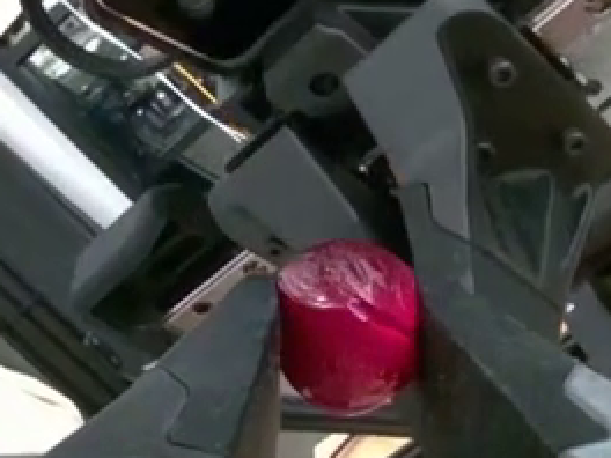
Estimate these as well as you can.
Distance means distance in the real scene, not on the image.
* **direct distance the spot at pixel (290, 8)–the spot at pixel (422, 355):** 95mm.
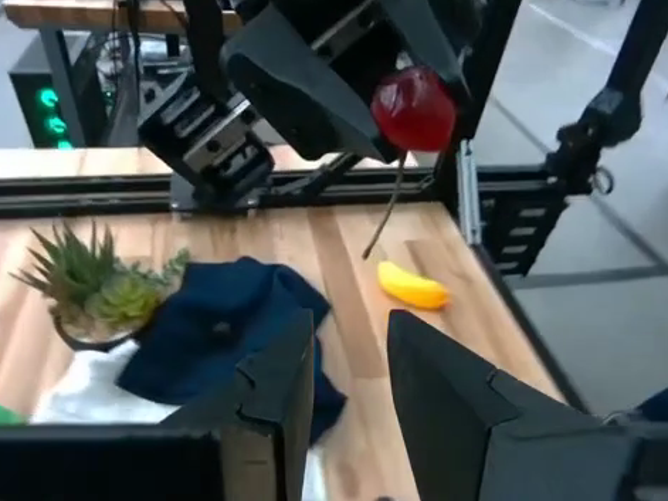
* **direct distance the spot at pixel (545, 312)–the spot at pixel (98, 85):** 2052mm.
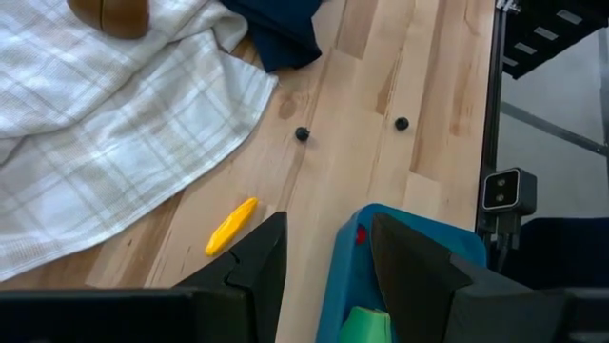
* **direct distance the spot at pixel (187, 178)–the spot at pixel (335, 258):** 158mm.
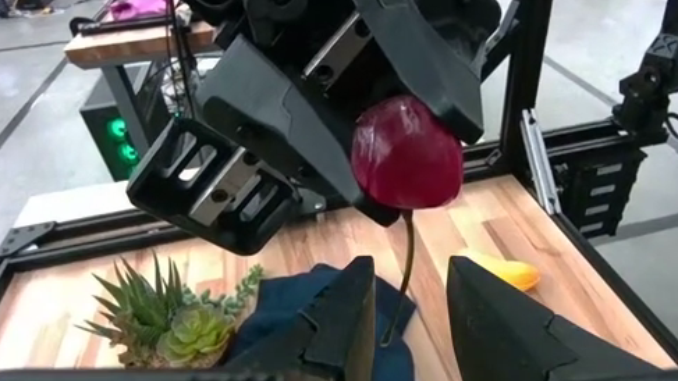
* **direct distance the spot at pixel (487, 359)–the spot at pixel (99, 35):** 1821mm.
